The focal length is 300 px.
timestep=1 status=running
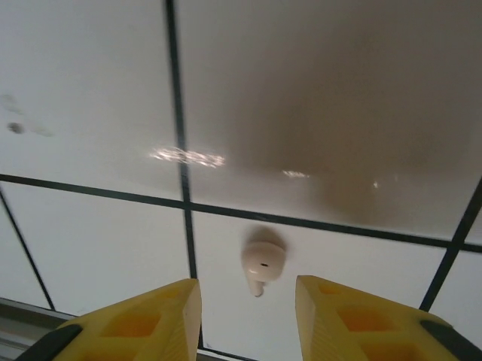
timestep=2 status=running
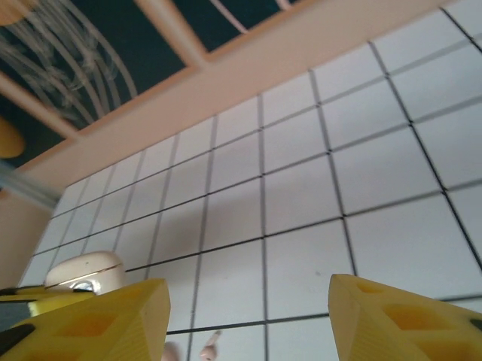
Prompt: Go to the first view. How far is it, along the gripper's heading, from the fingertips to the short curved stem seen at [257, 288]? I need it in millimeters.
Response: 28 millimetres

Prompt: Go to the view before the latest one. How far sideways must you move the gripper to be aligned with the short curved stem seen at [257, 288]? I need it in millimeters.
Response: 5 millimetres right

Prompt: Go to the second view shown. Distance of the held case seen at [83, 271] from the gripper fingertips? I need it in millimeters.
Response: 164 millimetres

